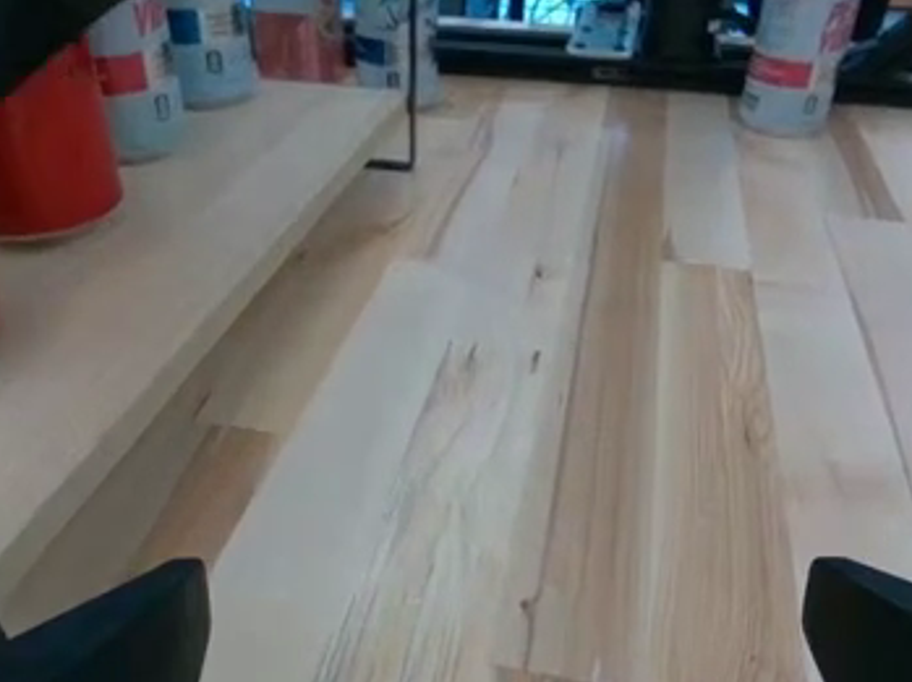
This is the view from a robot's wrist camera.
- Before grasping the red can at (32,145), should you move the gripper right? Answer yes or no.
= no
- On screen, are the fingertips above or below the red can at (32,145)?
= below
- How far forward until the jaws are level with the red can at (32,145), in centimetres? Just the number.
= 23.4
